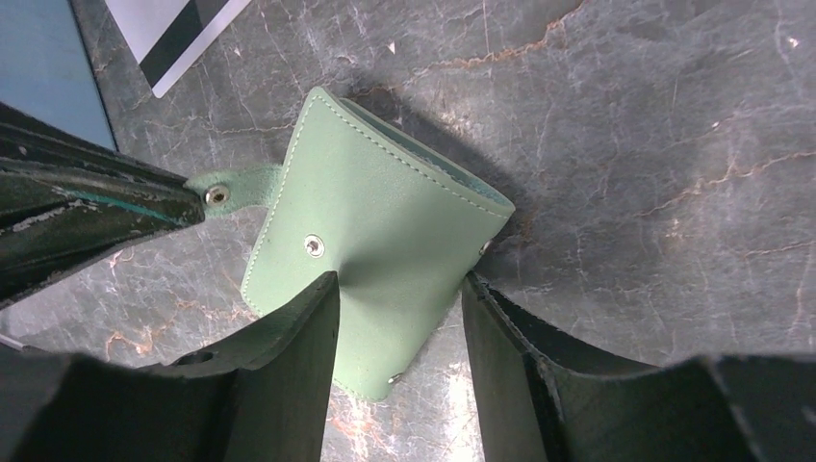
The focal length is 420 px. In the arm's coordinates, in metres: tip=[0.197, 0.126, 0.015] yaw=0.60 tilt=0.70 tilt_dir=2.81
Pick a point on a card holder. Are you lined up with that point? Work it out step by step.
Card holder: at (385, 213)
Going straight down, the gripper lands at: (401, 279)
Gap right in the image ~ -0.002 m
Gap up in the image ~ 0.026 m
Image right, in the arm's axes = (cos(yaw), sin(yaw)) = (cos(0.60), sin(0.60)) = (0.825, 0.565)
Image up, in the arm's axes = (-sin(yaw), cos(yaw)) = (-0.565, 0.825)
Move = gap right * image right + gap up * image up = -0.002 * (0.825, 0.565) + 0.026 * (-0.565, 0.825) = (-0.016, 0.020) m
Goal = tip + move = (0.197, 0.126) + (-0.016, 0.020) = (0.181, 0.146) m
Length of the move = sqrt((-0.016)**2 + 0.020**2) = 0.026 m
Lined up (within 0.02 m)? 0.026 >= 0.02, so no
